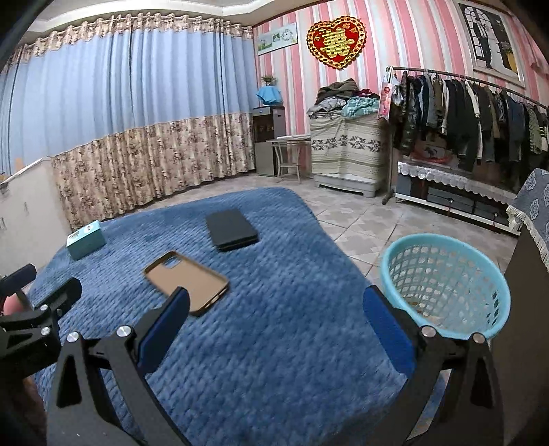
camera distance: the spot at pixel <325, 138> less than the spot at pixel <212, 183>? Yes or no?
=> yes
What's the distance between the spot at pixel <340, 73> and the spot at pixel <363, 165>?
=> about 1.28 meters
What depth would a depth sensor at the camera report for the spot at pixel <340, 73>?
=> about 2.03 meters
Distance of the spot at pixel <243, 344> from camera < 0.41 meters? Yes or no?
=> yes
